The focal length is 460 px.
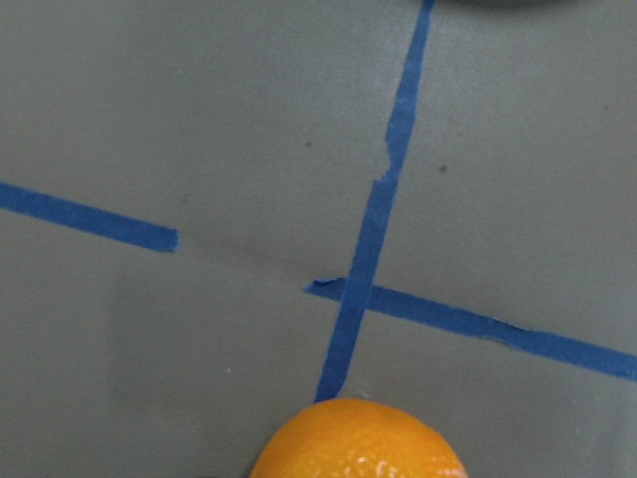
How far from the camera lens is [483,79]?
189mm

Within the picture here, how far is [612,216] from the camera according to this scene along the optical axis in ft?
0.611

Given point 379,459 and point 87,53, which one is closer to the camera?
point 379,459

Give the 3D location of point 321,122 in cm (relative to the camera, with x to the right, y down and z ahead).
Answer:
(0.1, -4.6, 18.4)

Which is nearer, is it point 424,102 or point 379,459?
point 379,459

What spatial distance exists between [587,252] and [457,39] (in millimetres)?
102

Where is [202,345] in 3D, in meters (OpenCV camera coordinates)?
(-0.044, 0.041, 0.175)

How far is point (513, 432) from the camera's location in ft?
0.581

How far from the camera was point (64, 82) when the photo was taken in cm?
18.1

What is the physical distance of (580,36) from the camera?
193mm

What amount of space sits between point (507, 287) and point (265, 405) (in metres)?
0.105

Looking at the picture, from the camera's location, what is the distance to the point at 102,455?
0.557ft

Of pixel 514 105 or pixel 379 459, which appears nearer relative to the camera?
pixel 379 459

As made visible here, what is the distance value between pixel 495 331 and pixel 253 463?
10.5 cm

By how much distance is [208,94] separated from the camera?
0.601ft

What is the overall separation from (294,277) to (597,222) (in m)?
0.124

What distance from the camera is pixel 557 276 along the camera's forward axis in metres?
0.183

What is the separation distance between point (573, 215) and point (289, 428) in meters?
0.138

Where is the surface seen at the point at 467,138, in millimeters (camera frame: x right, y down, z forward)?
(60, -40, 186)

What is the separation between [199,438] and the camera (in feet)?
0.563

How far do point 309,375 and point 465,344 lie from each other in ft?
0.203
